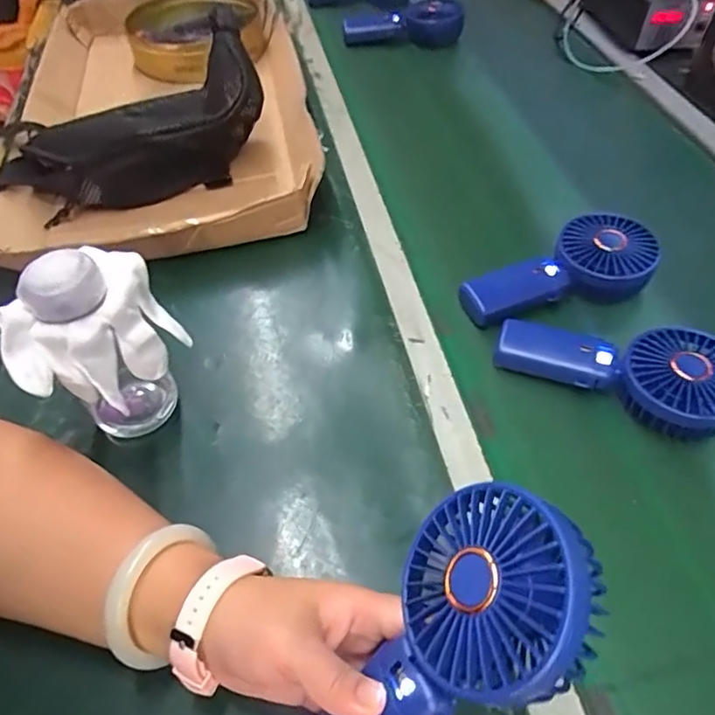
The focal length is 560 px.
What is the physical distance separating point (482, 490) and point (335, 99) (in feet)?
2.033

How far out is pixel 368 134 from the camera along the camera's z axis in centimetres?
79.5

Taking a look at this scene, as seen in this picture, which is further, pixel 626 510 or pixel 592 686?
pixel 626 510

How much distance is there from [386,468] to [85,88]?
0.763 meters

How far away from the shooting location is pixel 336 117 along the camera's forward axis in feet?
2.303

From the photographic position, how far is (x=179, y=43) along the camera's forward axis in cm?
72.0

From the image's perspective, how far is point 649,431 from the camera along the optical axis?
0.432 meters

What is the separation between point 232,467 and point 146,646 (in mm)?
139

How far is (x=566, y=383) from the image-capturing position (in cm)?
44.9

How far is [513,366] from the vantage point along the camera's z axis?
1.528 feet

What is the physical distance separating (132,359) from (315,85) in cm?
54.3

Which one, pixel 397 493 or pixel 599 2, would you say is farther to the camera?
pixel 599 2

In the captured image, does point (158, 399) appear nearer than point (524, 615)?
No

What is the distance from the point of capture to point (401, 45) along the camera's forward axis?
853 mm

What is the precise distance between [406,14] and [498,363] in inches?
25.99

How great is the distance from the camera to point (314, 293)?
52.0 centimetres

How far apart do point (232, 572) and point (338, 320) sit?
0.806ft

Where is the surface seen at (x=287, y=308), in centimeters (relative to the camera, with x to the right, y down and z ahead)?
(-6.4, -4.4, 51.3)

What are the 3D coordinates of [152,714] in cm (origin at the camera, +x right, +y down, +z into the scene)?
(-11.5, 20.0, 31.5)

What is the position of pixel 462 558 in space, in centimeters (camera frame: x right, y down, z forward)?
(4.6, 8.8, 24.6)

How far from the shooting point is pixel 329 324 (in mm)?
490

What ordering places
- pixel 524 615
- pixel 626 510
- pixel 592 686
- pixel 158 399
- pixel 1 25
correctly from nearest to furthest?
pixel 524 615
pixel 592 686
pixel 626 510
pixel 158 399
pixel 1 25

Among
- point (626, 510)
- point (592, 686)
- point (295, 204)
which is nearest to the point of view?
point (592, 686)
